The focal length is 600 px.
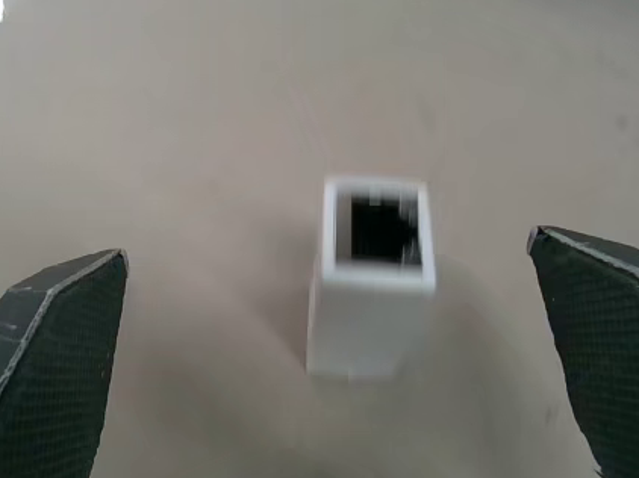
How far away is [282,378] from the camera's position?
0.347 feet

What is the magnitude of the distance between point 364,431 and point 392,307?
2.6 centimetres

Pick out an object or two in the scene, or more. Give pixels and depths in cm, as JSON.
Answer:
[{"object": "white coupler", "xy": [373, 268], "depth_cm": 8.8}]

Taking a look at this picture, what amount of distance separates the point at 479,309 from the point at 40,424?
3.00 inches

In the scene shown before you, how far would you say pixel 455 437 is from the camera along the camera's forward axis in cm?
10.0

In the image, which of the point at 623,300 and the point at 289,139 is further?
the point at 289,139

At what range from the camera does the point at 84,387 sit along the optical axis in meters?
0.078

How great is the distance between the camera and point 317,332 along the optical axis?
98 millimetres

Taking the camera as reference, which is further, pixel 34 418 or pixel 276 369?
pixel 276 369

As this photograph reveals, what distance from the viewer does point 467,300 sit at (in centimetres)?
11.2

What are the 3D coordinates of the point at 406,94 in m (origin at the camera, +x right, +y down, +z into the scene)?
(0.022, -0.036, 0.151)

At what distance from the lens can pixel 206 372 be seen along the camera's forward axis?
104 mm

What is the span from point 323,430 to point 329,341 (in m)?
0.016

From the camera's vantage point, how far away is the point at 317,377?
107mm

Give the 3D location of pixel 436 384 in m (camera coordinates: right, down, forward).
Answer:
(0.020, 0.025, 0.106)

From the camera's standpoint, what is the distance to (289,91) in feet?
0.489

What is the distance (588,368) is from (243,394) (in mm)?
54

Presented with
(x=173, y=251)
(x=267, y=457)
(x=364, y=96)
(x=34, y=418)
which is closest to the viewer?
(x=34, y=418)
